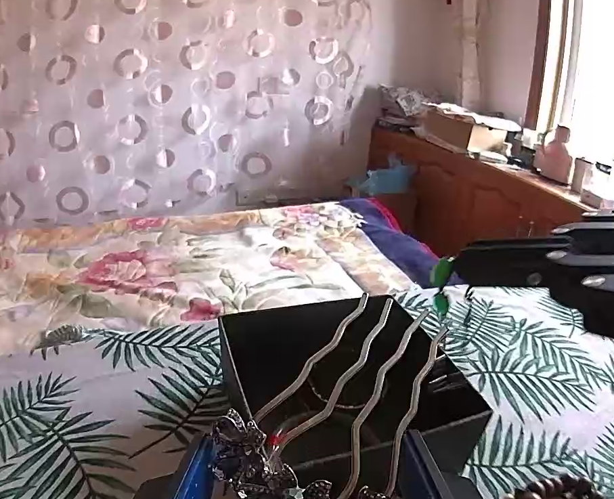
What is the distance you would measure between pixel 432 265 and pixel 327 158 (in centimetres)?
123.0

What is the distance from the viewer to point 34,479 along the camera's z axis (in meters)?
0.19

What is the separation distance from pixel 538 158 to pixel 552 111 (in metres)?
0.41

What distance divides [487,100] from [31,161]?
7.639ft

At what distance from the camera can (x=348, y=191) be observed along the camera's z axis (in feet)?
7.09

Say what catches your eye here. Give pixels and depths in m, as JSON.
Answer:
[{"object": "black divided jewelry box", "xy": [264, 355], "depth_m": 0.281}]

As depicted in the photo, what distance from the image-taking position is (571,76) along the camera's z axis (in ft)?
5.42

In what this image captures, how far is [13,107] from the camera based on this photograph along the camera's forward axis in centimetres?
152.3

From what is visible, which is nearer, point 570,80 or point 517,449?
point 517,449

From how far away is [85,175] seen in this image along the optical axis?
71.32 inches

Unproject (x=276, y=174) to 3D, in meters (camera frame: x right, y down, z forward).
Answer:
(-0.160, -0.404, 2.201)

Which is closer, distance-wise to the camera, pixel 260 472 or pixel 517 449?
pixel 260 472

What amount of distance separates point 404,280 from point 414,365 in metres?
0.84

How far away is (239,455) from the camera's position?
104 millimetres

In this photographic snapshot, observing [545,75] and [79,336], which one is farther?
[545,75]

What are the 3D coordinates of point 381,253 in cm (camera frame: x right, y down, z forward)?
(22.5, 0.9, 125.7)

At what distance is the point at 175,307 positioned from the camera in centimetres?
89.0

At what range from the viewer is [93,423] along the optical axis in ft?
0.79
